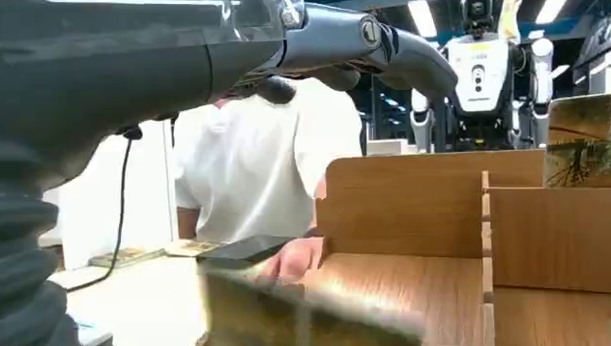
- Give me the depth of the spot at (545, 69). Report lengths in m. Roughly is fine.
- 1.8 m.
- Please tell me the depth of the spot at (515, 169) as seen from the camera. Report lengths in m. Roughly is fine.
- 0.2 m.
- How far is the spot at (502, 19) from where the picture was taken? Report lengths in m. Roughly is fine.
- 1.8 m.
- Is the spot at (502, 123) more distant from the camera than 3.7 m? Return a boolean.
- False
- Say which is more distant from the camera: the spot at (490, 13) or the spot at (564, 114).
- The spot at (490, 13).
